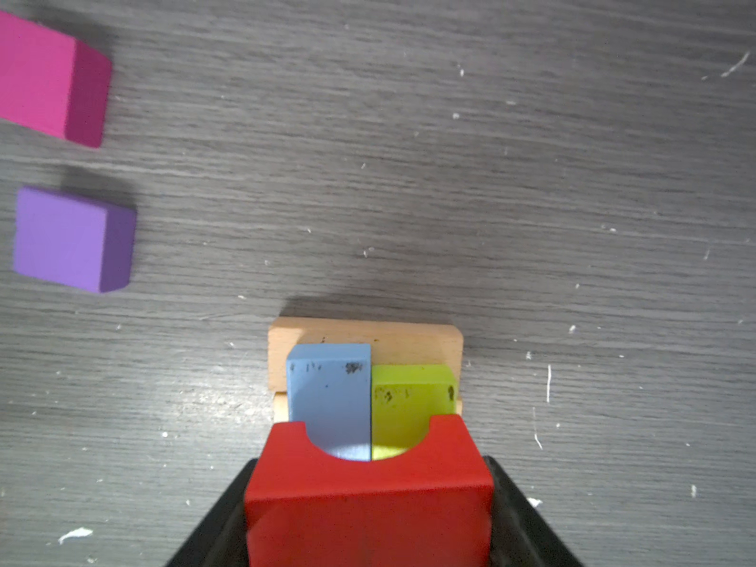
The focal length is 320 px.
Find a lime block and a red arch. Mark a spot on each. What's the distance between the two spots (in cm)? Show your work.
Lime block: at (409, 396), depth ≈ 11.0 cm
Red arch: at (369, 499), depth ≈ 7.6 cm
Difference across the image ≈ 1.8 cm
Depth difference = 11.0 − 7.6 = 3.4 cm
Total distance = √(difference across the image² + depth difference²) = √(1.8² + 3.4²) = 3.8 cm
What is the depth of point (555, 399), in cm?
14.4
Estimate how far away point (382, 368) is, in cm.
11.7
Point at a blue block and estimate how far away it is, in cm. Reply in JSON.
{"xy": [330, 391], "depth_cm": 10.9}
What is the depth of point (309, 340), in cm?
12.0
